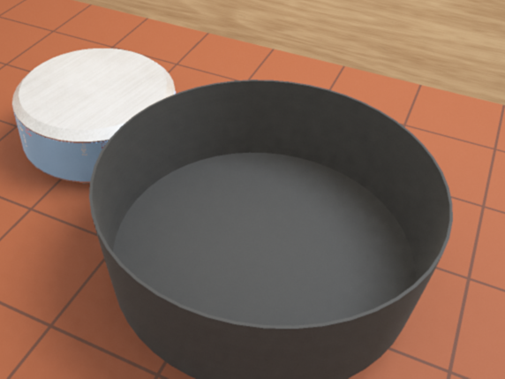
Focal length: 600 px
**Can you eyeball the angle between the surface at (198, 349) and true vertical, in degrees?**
~5 degrees

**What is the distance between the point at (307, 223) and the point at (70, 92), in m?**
~0.139 m

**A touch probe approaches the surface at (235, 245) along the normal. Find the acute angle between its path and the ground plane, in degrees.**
~90 degrees

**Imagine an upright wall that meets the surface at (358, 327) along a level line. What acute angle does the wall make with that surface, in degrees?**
~4 degrees

